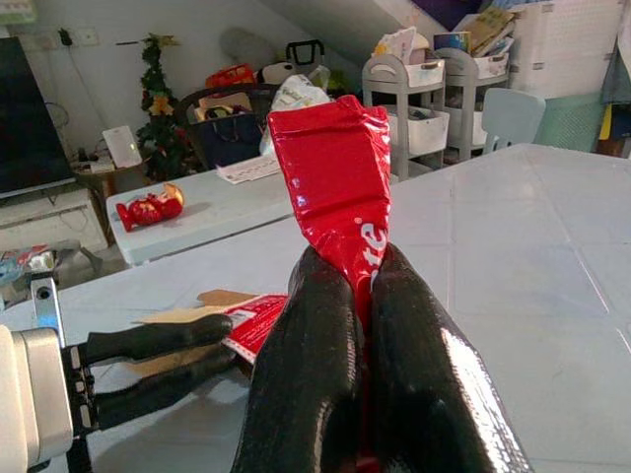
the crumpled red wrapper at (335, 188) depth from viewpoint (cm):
8.8
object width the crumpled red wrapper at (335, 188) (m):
0.021
